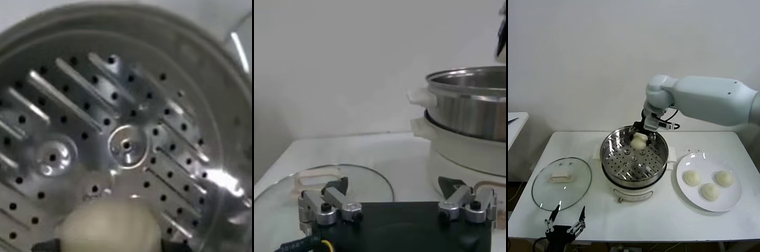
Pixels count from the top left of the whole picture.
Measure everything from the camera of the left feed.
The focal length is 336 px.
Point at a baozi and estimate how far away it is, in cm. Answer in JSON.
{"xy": [109, 240], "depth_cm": 21.8}
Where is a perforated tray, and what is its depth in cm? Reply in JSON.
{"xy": [72, 153], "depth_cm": 30.3}
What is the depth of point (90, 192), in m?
0.314
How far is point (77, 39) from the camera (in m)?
0.284
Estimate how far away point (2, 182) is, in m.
0.294
